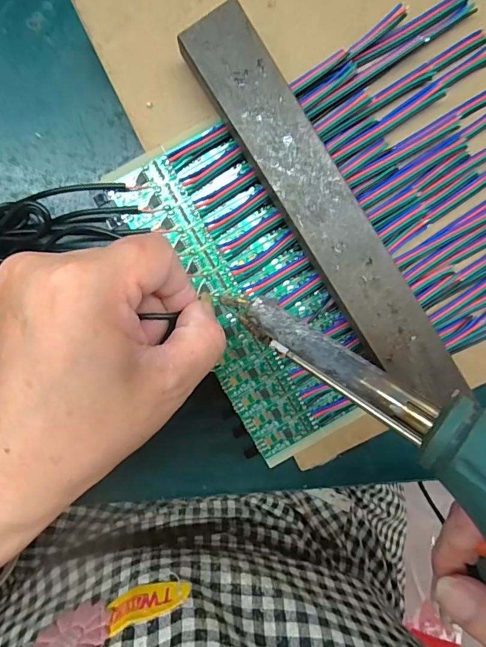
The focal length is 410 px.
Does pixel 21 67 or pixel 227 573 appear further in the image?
pixel 21 67

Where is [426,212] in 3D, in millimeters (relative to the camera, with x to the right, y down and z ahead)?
(90, -54, 202)

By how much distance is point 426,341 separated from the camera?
190mm

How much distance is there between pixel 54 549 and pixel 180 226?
23.6cm

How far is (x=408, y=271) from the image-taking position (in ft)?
0.677

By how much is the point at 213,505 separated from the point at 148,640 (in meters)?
0.128

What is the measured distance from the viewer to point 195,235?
0.660ft

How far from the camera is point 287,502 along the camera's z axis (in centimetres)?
30.8

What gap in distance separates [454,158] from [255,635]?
0.776ft

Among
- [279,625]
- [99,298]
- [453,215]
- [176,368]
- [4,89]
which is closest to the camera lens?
[99,298]

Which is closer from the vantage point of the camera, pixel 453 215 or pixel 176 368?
pixel 176 368

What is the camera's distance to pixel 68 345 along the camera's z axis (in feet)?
0.432

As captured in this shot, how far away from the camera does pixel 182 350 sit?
0.164 meters

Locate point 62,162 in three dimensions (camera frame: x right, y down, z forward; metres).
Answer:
(-0.100, -0.089, 0.229)

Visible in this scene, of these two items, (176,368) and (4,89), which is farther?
(4,89)

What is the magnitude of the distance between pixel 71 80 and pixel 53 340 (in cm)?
17.3

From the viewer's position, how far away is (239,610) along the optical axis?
0.187 meters

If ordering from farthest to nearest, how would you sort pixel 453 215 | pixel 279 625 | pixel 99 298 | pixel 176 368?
pixel 453 215, pixel 279 625, pixel 176 368, pixel 99 298

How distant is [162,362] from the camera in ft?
0.521

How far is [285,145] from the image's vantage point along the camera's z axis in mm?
180

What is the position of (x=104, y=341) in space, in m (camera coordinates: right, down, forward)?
(-0.046, 0.006, 0.136)

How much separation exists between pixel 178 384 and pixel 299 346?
0.049 metres

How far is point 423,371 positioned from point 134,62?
19.8 centimetres
